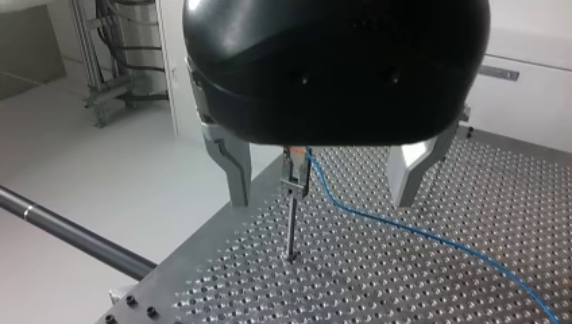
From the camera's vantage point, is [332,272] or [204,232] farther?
[204,232]

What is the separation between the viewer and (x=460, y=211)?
629 mm

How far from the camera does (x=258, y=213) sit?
602mm

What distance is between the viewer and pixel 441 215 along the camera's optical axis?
61.9cm

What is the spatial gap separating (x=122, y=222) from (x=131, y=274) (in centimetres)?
111.4

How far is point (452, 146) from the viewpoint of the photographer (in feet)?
2.61

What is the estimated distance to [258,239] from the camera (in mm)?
557

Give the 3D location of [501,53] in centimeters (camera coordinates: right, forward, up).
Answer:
(59.7, 116.8, 34.4)

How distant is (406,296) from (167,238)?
1.18 m

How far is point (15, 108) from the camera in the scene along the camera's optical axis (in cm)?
225.2

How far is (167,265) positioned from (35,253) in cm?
121.6

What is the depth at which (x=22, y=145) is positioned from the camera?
1.97 meters

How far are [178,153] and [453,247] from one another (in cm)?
159.3

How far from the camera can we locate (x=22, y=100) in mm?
2333

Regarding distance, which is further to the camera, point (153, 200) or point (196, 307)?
point (153, 200)

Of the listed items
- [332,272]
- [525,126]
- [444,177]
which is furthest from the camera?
[525,126]

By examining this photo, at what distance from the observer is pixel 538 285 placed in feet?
1.69

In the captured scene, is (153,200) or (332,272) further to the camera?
(153,200)

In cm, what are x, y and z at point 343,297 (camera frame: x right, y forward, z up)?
(6.2, 48.6, -14.5)

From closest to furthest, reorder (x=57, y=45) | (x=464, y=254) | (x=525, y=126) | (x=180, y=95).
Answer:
(x=464, y=254) → (x=525, y=126) → (x=180, y=95) → (x=57, y=45)

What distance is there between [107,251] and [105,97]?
169.9cm

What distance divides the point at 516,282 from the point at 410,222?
0.500 feet

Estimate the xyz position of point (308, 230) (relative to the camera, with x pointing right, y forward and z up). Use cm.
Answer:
(2.5, 58.0, -7.9)
